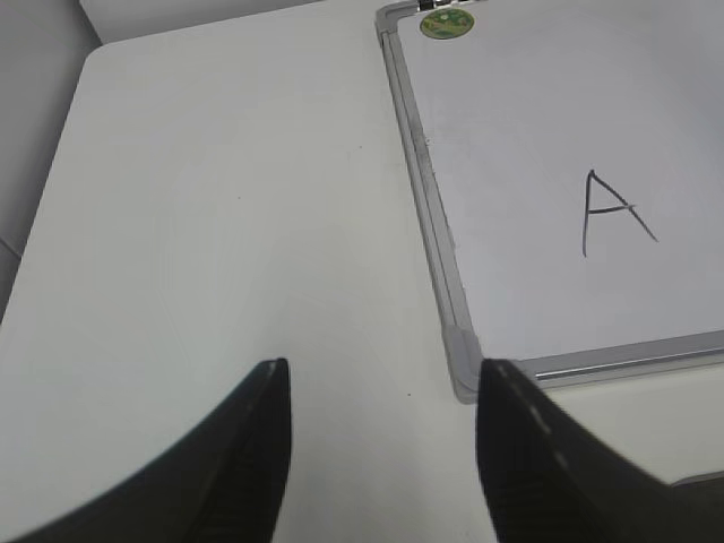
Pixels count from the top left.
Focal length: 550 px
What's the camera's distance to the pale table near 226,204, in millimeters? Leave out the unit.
470
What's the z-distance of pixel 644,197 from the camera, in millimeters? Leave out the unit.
412
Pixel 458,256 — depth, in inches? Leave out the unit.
15.8
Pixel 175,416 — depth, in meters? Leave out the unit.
0.357
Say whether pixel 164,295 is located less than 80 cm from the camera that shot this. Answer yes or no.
Yes
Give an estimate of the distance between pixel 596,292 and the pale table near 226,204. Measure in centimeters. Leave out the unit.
29.5
